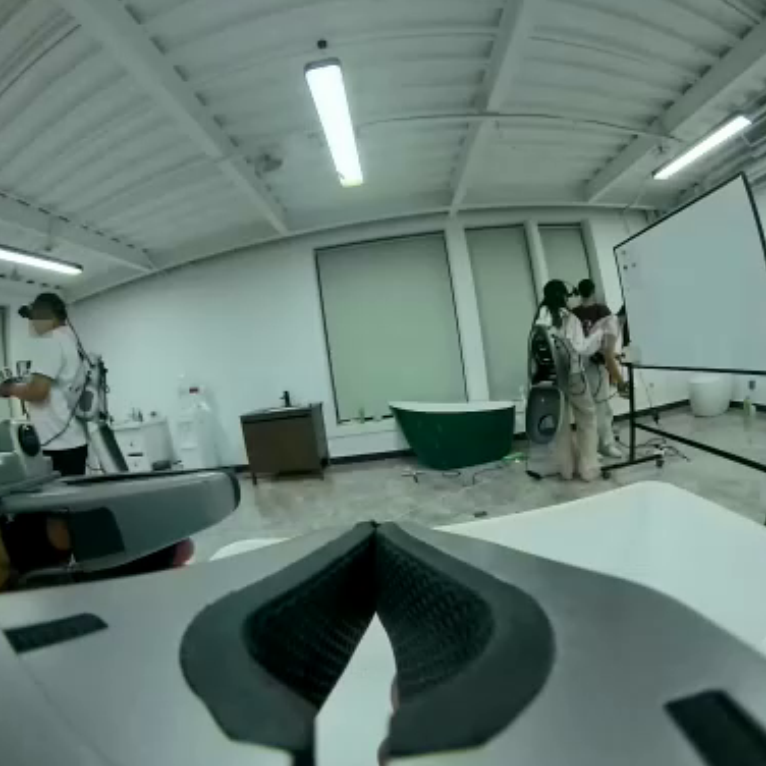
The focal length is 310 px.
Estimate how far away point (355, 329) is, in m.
4.737
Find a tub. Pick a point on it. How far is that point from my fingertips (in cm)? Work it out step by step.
Where the fingertips would meet: at (353, 510), depth ≈ 10.7 cm
Tub: at (447, 436), depth ≈ 366.2 cm
Ahead = object depth − fingertip depth = 366.2 − 10.7 = 355.5 cm
Right of the fingertips ≈ 92.1 cm
Down from the fingertips ≈ 82.6 cm
Straight-line distance = √(ahead² + right² + down²) = √(355.5² + 92.1² + 82.6²) = 376.4 cm
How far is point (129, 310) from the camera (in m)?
4.821
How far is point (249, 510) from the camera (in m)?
3.264
